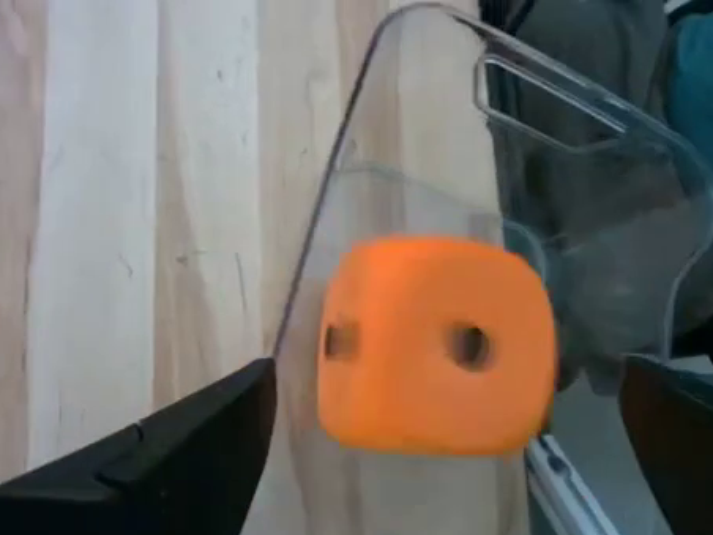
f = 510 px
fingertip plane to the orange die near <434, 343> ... 7 cm.
